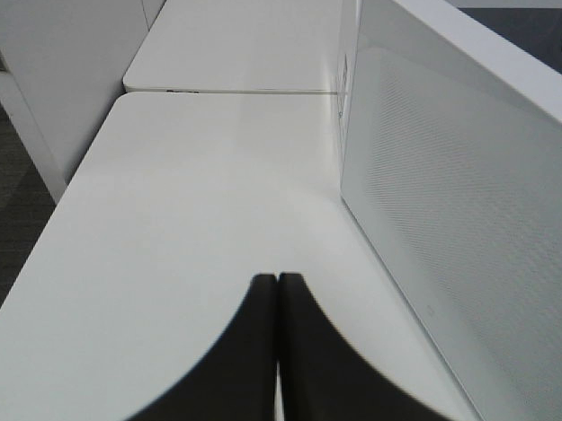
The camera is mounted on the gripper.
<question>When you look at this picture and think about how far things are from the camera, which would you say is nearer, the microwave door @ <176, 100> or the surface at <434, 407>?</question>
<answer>Not in this picture</answer>
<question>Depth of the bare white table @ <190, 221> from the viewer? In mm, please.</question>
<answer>487 millimetres</answer>
